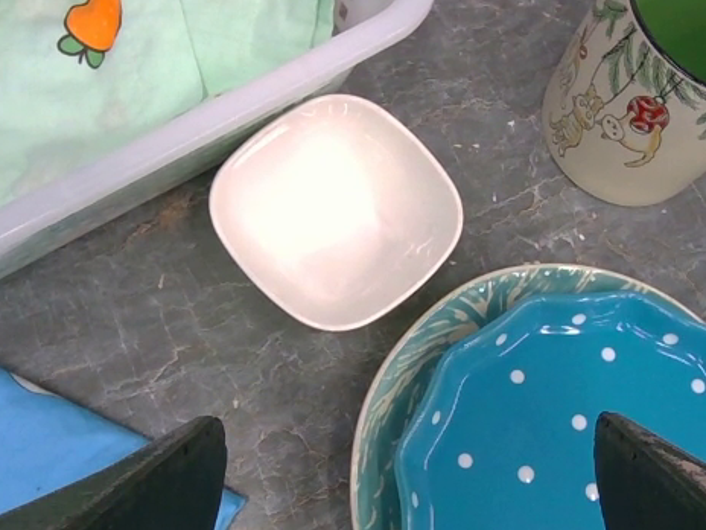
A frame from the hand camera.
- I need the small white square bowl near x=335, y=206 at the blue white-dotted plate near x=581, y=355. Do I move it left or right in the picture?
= right
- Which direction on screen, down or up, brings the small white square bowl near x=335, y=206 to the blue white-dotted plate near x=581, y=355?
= down
